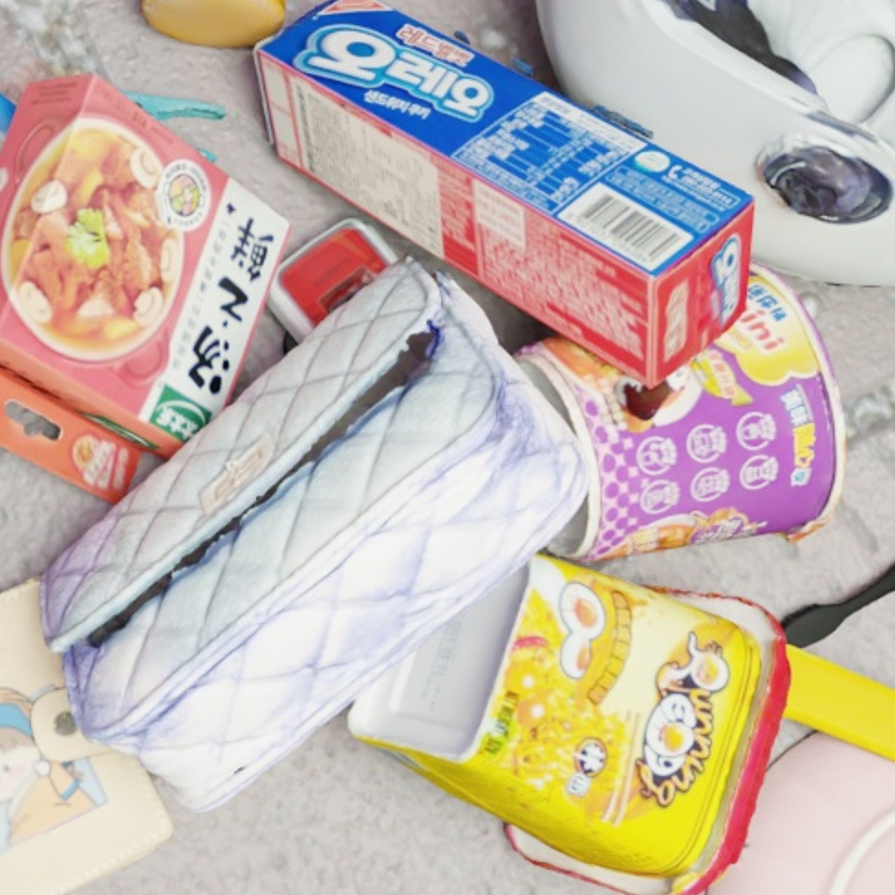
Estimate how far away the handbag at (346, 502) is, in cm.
59.0
